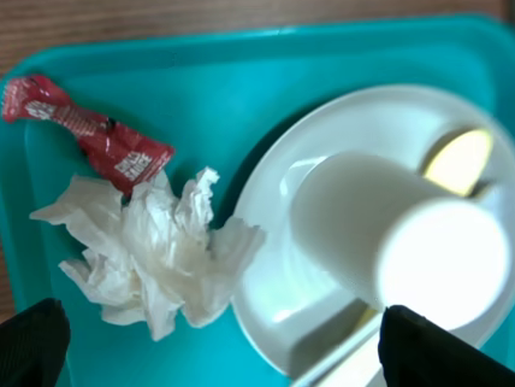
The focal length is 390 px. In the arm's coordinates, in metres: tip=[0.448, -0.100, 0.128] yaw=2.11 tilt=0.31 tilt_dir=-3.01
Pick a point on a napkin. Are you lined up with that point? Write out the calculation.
Napkin: pixel (164, 265)
Spot straight below the gripper: (197, 216)
Error right in the image: about -0.016 m
Error up in the image: about -0.022 m
Image right, in the arm's axes = (cos(yaw), sin(yaw)) = (cos(2.11), sin(2.11)) = (-0.513, 0.858)
Image up, in the arm's axes = (-sin(yaw), cos(yaw)) = (-0.858, -0.513)
Move = error right * image right + error up * image up = -0.016 * (-0.513, 0.858) + (-0.022) * (-0.858, -0.513) = (0.027, -0.002) m
Goal = tip + move = (0.448, -0.100) + (0.027, -0.002) = (0.475, -0.102) m
Distance to move = sqrt(0.027^2 + (-0.002)^2) = 0.027 m
Lined up (within 0.02 m)? 0.027 >= 0.02, so no
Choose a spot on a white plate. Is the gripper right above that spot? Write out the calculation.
White plate: pixel (297, 311)
Spot straight below the gripper: (197, 216)
Error right in the image: about 0.063 m
Error up in the image: about -0.069 m
Image right, in the arm's axes = (cos(yaw), sin(yaw)) = (cos(2.11), sin(2.11)) = (-0.513, 0.858)
Image up, in the arm's axes = (-sin(yaw), cos(yaw)) = (-0.858, -0.513)
Move = error right * image right + error up * image up = 0.063 * (-0.513, 0.858) + (-0.069) * (-0.858, -0.513) = (0.027, 0.089) m
Goal = tip + move = (0.448, -0.100) + (0.027, 0.089) = (0.475, -0.011) m
Distance to move = sqrt(0.027^2 + 0.089^2) = 0.093 m
Lined up (within 0.02 m)? 0.093 >= 0.02, so no
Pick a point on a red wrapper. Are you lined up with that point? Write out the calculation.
Red wrapper: pixel (129, 156)
Spot straight below the gripper: (197, 216)
Error right in the image: about -0.034 m
Error up in the image: about 0.027 m
Image right, in the arm's axes = (cos(yaw), sin(yaw)) = (cos(2.11), sin(2.11)) = (-0.513, 0.858)
Image up, in the arm's axes = (-sin(yaw), cos(yaw)) = (-0.858, -0.513)
Move = error right * image right + error up * image up = -0.034 * (-0.513, 0.858) + 0.027 * (-0.858, -0.513) = (-0.006, -0.043) m
Goal = tip + move = (0.448, -0.100) + (-0.006, -0.043) = (0.442, -0.143) m
Distance to move = sqrt((-0.006)^2 + (-0.043)^2) = 0.043 m
Lined up (within 0.02 m)? 0.043 >= 0.02, so no
